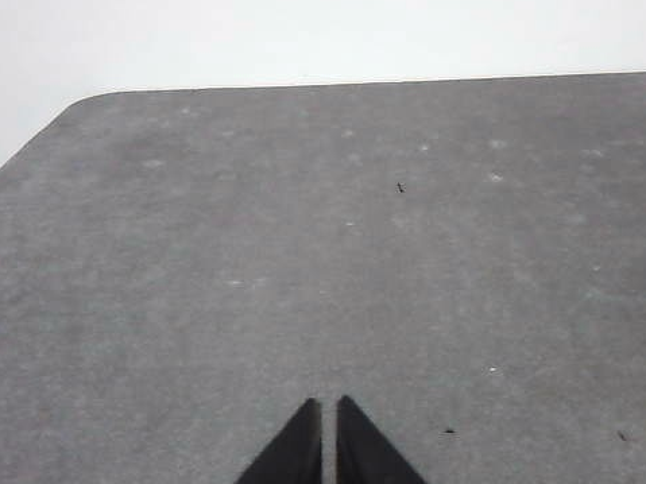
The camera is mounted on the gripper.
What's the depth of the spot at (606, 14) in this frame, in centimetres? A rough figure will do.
It's roughly 66 cm from the lens.
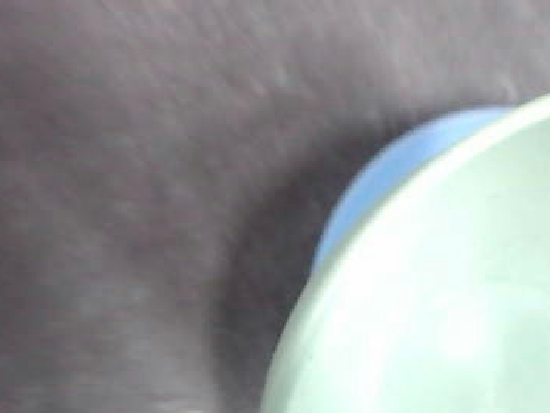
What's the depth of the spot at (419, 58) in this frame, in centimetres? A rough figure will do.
It's roughly 34 cm from the lens.
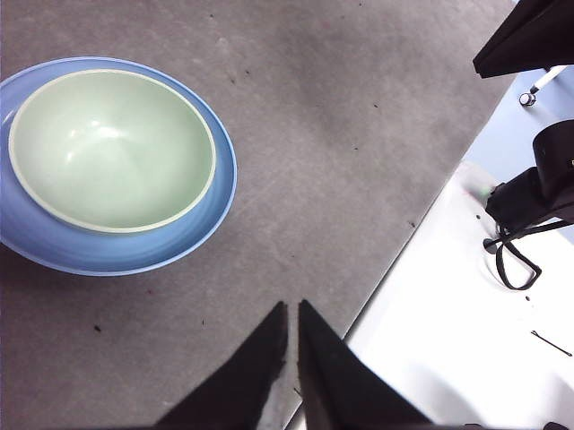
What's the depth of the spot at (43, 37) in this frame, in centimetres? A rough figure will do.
It's roughly 38 cm from the lens.
